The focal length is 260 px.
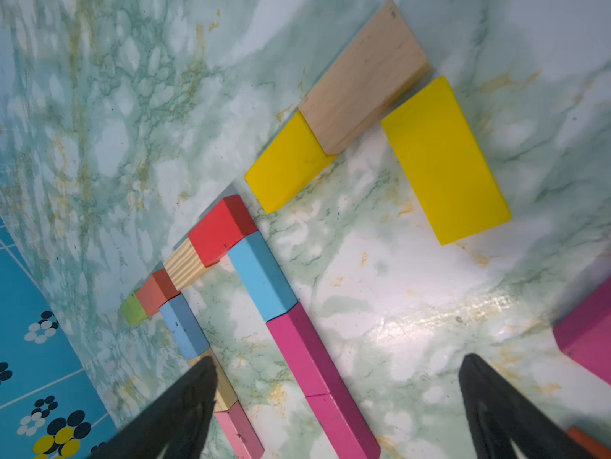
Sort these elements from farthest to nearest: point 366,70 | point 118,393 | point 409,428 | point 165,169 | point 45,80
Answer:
point 118,393 > point 45,80 > point 165,169 > point 409,428 > point 366,70

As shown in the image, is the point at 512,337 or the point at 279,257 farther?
the point at 279,257

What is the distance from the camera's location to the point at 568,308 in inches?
4.04

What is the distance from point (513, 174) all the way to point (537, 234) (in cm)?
2.7

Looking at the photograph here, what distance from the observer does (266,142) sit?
0.560ft

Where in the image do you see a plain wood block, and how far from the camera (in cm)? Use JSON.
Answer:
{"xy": [363, 79], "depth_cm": 11.3}

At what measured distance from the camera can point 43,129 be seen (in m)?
0.359

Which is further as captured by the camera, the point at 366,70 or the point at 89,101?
the point at 89,101

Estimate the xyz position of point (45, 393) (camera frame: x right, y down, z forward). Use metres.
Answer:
(-0.543, 0.320, 0.608)

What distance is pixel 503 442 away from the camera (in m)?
0.071

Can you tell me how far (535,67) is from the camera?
9.0cm

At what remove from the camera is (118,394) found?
51.6cm

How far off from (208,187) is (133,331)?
11.35 inches

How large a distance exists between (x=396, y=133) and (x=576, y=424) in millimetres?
157

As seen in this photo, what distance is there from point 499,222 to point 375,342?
0.104 m

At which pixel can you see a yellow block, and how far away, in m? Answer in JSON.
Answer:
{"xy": [292, 163], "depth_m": 0.146}

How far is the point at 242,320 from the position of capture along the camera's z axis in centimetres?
24.0

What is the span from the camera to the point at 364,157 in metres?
0.137

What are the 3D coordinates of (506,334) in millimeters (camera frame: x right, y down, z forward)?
(101, 49, 120)
